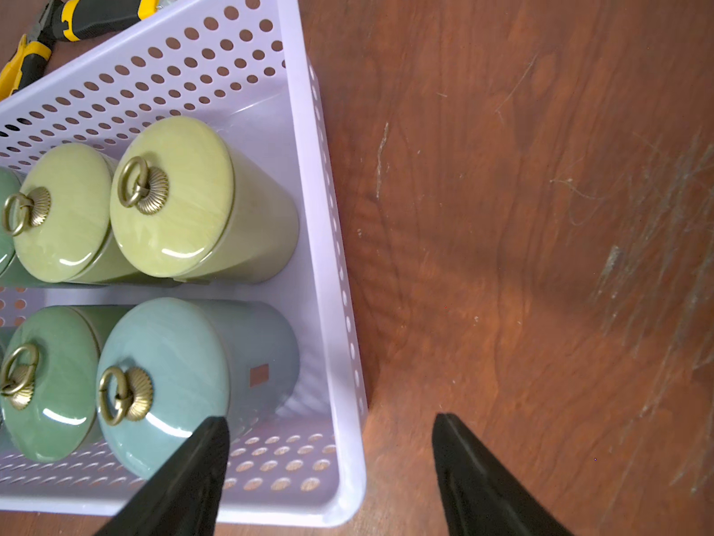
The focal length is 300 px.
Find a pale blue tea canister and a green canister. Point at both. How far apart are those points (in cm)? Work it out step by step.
Pale blue tea canister: pixel (196, 360), depth ≈ 13.3 cm
Green canister: pixel (205, 218), depth ≈ 14.2 cm
Gap in the image plane ≈ 6.0 cm
Depth gap = 14.2 − 13.3 = 0.9 cm
Total distance = √(gap in the image plane² + depth gap²) = √(6.0² + 0.9²) = 6.1 cm
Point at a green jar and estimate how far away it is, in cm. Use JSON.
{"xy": [47, 374], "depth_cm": 16.0}
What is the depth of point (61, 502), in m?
0.16
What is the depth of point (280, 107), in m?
0.23
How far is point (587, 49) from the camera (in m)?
0.18
